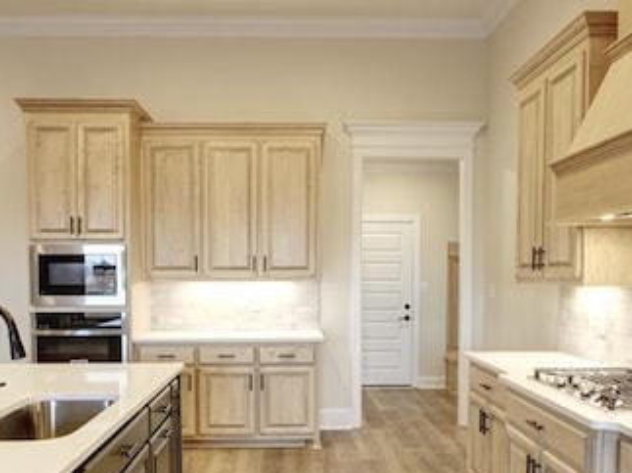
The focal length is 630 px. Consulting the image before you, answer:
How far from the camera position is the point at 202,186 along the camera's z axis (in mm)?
5100

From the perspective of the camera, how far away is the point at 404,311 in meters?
7.62

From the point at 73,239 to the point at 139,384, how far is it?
2349 mm

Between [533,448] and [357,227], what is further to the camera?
[357,227]

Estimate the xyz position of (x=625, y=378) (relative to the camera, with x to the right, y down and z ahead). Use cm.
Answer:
(135, 63, 280)

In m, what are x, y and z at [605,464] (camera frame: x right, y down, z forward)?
(1.00, 0.79, 2.16)

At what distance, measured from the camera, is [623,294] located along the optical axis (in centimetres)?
324

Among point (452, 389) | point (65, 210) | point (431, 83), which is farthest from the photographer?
point (452, 389)

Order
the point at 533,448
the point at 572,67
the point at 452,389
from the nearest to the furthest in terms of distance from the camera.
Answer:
the point at 533,448 → the point at 572,67 → the point at 452,389

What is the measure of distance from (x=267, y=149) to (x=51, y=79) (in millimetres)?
1985

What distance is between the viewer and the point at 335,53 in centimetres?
560

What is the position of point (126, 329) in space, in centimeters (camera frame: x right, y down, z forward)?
(-145, 71, 465)

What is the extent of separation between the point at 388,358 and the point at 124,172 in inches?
164

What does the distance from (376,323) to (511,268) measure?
9.60 ft

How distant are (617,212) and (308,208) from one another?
2.90 meters

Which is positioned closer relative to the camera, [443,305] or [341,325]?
[341,325]

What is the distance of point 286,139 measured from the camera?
5.16m

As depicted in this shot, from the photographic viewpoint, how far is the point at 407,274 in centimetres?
765

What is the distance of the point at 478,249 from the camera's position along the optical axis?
5.58 m

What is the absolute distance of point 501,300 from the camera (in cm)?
508

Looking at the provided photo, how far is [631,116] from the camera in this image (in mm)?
2428

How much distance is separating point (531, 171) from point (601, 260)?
76 centimetres
